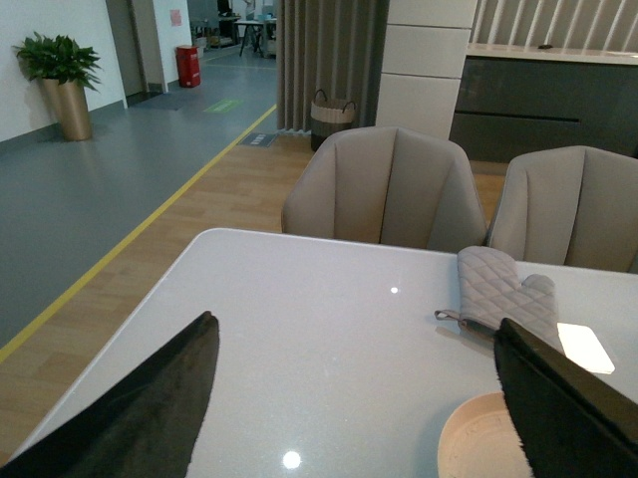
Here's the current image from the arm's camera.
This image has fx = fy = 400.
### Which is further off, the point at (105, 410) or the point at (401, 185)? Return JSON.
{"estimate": "point at (401, 185)"}

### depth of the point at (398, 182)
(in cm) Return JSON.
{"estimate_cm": 89.2}

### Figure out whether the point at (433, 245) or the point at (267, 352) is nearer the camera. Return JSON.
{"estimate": "point at (267, 352)"}

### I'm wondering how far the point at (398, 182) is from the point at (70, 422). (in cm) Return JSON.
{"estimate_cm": 87.4}

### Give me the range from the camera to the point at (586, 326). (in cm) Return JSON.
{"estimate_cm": 60.6}

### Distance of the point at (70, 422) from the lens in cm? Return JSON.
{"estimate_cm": 6.3}

